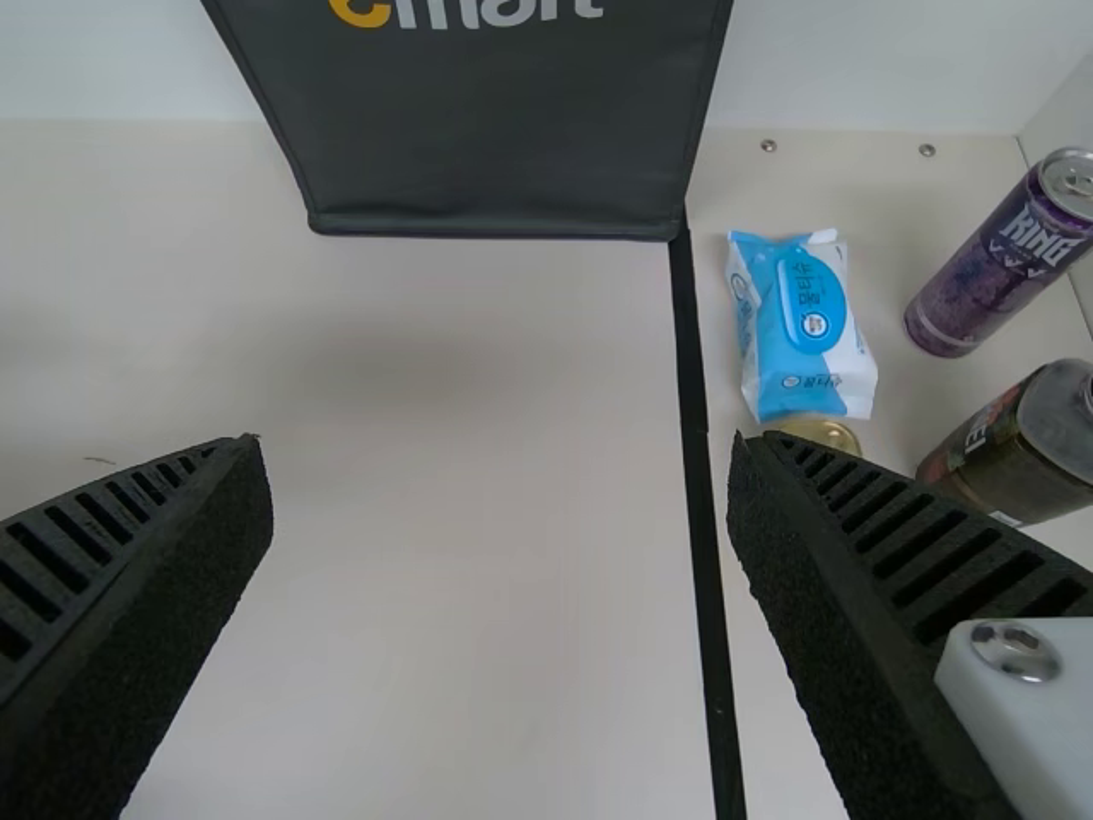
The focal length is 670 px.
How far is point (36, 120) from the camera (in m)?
0.59
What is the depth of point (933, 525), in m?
0.08
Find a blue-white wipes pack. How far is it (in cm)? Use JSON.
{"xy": [806, 354], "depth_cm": 44.5}
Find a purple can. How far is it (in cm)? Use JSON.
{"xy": [1037, 231], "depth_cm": 38.1}
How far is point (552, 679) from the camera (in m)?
0.40
